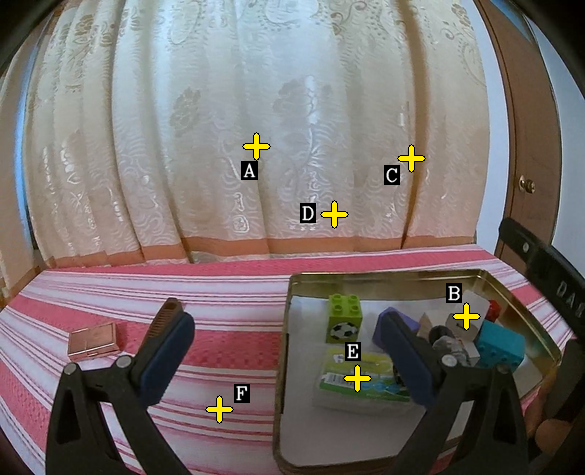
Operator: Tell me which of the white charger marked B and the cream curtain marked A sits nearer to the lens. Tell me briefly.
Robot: The white charger, by the look of it.
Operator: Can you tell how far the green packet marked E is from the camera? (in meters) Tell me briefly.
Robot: About 0.138 metres.
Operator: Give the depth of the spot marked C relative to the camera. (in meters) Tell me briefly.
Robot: Around 0.332 metres.
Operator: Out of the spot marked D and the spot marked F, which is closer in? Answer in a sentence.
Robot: The spot marked F is closest.
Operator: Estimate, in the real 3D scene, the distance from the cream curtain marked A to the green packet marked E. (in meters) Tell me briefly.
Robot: About 0.333 metres.
